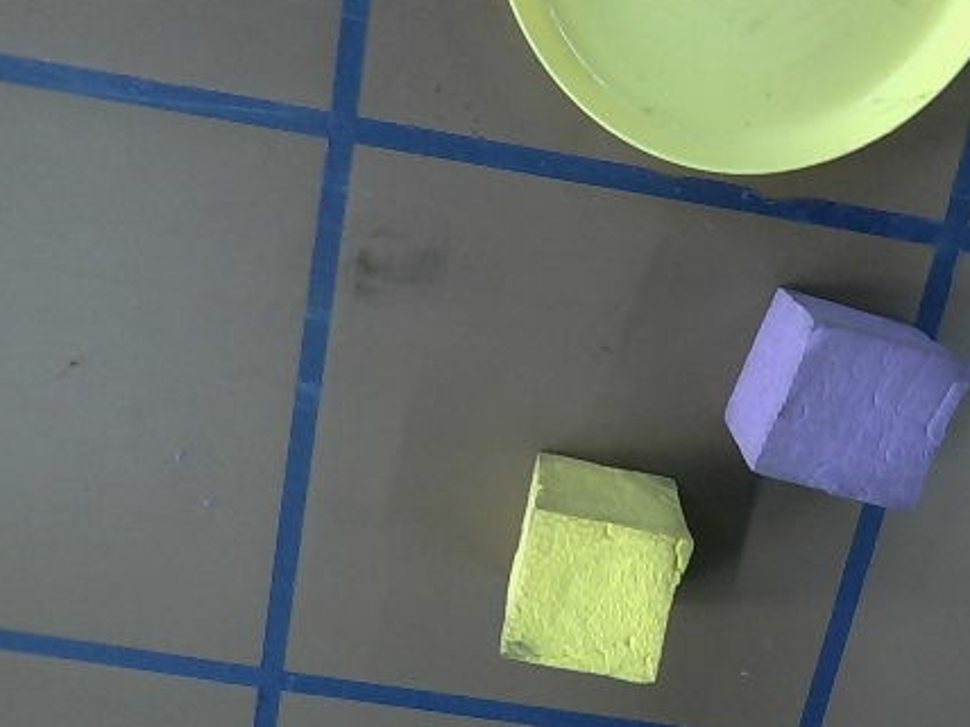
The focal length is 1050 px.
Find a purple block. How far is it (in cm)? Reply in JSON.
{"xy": [844, 399], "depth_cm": 36.2}
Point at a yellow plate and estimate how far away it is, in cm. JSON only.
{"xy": [744, 3], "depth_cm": 37.8}
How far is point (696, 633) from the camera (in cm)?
45.1
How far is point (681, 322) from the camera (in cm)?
41.2
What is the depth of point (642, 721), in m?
0.464
